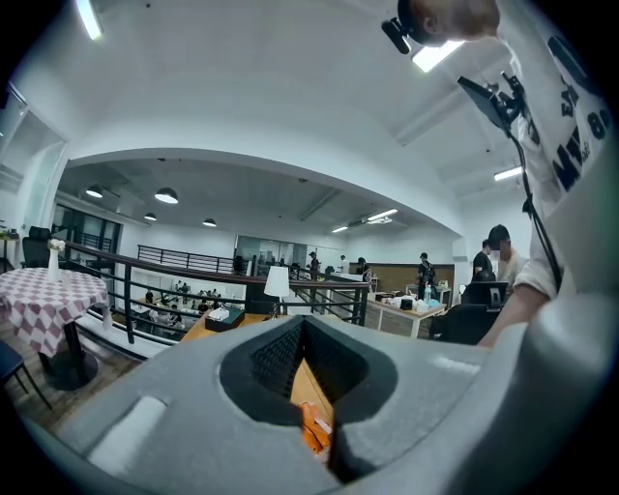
the point at (309, 187) depth estimate: 4.38 meters
the point at (387, 242) depth estimate: 5.15 meters
the point at (224, 189) depth estimate: 4.55 meters
